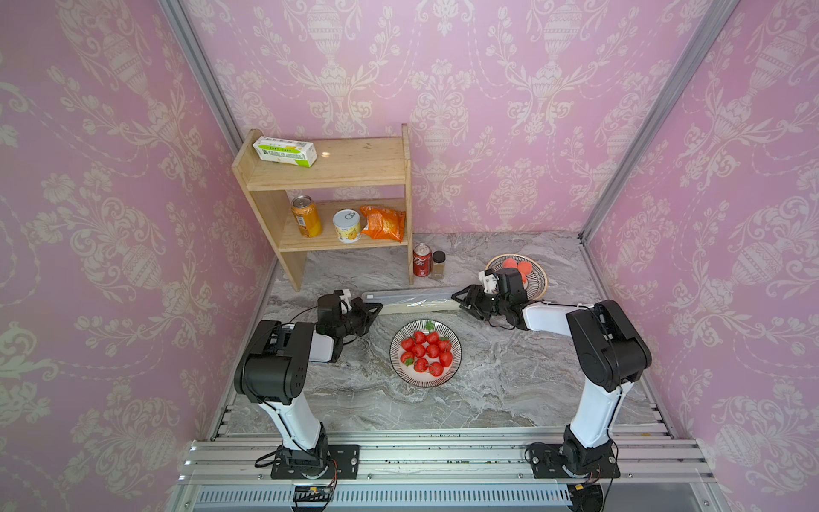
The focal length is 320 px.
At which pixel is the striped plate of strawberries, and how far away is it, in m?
(409, 374), 0.872 m
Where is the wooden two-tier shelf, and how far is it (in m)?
(266, 188), 0.742 m
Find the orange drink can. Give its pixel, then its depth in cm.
(307, 214), 85.2 cm
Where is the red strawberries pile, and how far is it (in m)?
(432, 352), 0.893 m
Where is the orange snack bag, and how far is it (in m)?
(381, 224), 0.900 m
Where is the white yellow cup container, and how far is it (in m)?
(348, 224), 0.880 m
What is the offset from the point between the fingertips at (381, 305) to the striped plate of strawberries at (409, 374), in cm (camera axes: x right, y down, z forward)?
8.6, 18.0, -8.9
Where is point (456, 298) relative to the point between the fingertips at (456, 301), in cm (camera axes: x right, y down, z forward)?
-0.5, -1.2, -3.8
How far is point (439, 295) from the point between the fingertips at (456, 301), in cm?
5.5
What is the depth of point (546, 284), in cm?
104.5
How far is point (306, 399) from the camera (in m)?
0.85
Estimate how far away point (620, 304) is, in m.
1.07
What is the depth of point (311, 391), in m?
0.86
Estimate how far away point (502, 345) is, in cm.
94.7
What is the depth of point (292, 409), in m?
0.54
